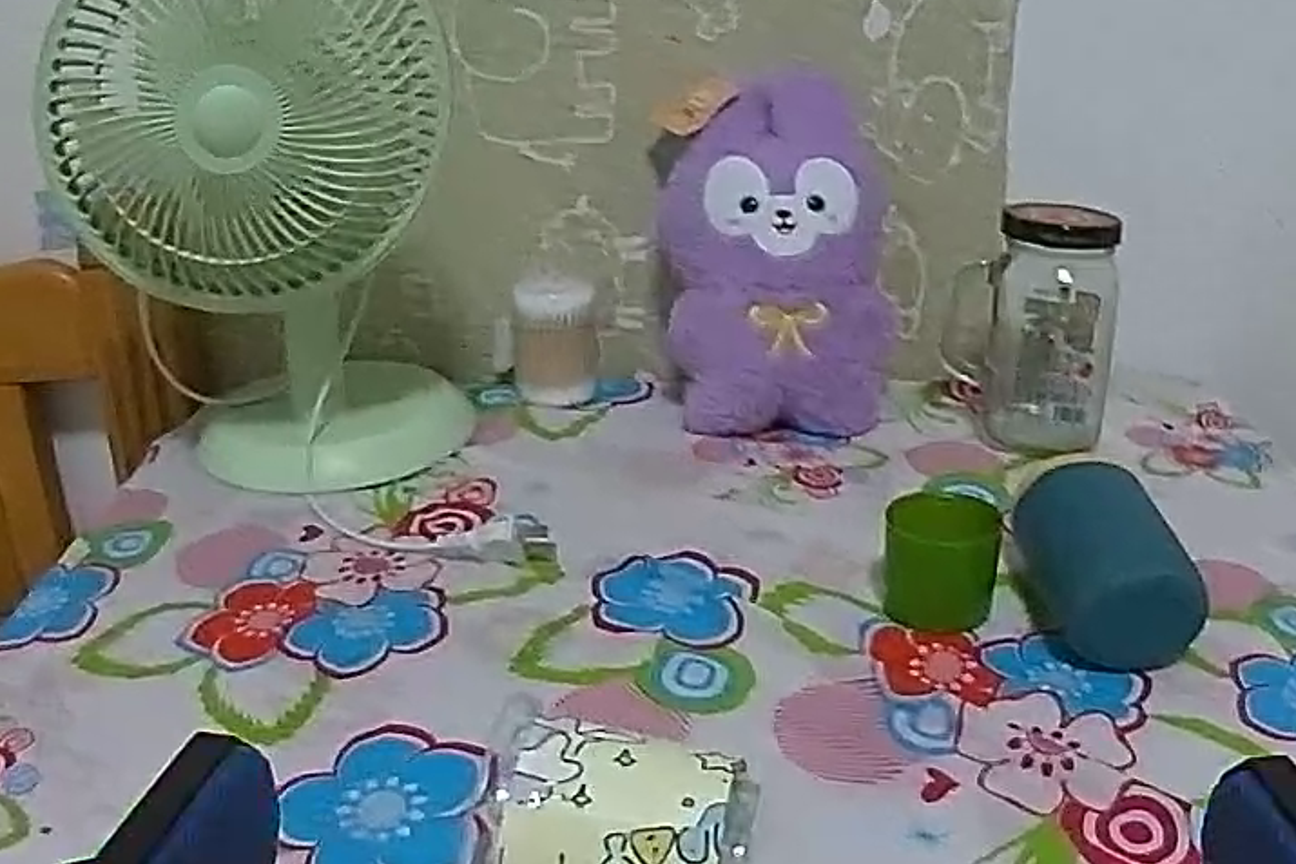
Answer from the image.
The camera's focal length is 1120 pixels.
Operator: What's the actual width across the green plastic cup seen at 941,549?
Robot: 49 millimeters.
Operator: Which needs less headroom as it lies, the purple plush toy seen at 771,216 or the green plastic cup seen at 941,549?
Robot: The green plastic cup.
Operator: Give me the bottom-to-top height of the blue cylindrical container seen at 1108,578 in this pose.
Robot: 55 millimeters.
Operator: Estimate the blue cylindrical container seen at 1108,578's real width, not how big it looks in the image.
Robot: 66 millimeters.
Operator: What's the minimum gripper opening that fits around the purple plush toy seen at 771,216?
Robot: 126 millimeters.
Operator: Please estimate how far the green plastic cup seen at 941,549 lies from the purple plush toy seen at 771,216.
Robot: 264 millimeters.
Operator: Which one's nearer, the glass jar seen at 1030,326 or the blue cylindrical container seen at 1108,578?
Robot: The blue cylindrical container.
